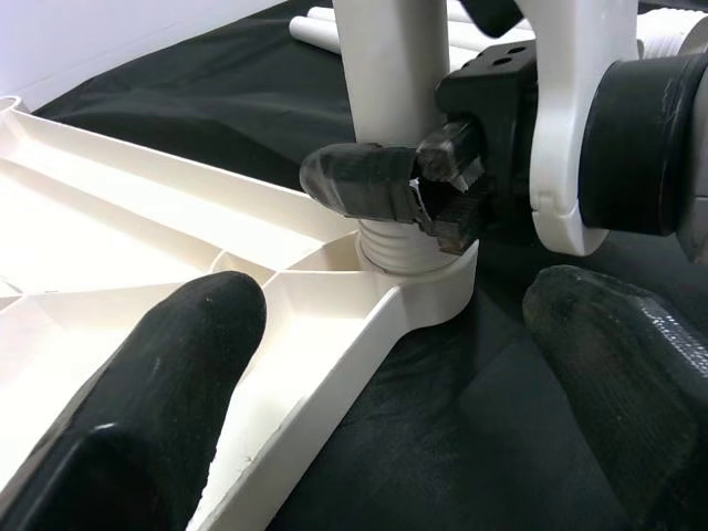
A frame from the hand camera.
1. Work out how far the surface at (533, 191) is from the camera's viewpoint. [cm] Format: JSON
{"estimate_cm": 11.2}
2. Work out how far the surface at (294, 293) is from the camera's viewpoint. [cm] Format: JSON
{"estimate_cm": 18.7}
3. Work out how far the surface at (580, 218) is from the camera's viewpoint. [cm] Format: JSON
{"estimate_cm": 11.5}
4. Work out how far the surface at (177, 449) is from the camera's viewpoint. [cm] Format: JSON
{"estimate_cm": 6.1}
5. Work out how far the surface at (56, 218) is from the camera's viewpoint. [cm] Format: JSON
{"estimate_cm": 27.1}
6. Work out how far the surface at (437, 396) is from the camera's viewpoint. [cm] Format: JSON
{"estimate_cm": 15.5}
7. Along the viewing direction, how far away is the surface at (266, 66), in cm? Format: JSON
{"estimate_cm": 41.2}
